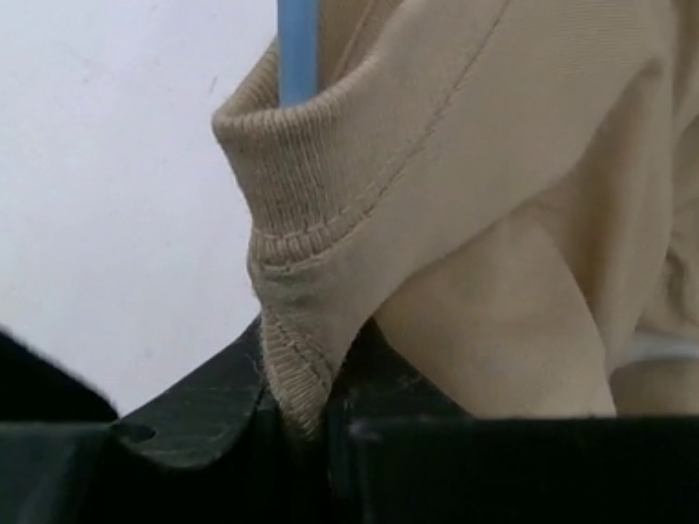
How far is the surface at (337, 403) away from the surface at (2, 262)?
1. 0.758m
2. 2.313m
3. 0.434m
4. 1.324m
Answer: 3
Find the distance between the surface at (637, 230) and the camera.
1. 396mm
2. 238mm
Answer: 2
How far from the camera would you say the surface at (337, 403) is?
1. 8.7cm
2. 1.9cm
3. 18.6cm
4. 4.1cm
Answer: 1
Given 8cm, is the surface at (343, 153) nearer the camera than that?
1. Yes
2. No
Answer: 2
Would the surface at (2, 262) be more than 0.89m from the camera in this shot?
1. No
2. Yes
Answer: 1
